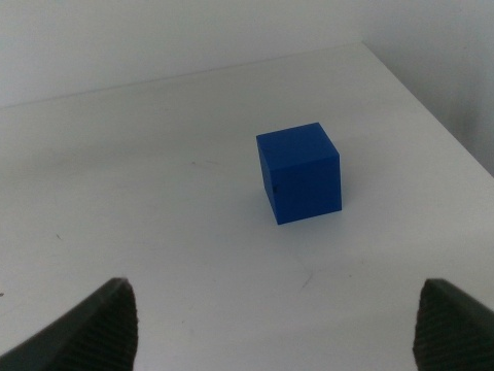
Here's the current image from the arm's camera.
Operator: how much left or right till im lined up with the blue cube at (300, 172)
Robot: Right: 27 millimeters.
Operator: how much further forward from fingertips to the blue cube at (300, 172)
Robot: Roughly 208 millimeters.
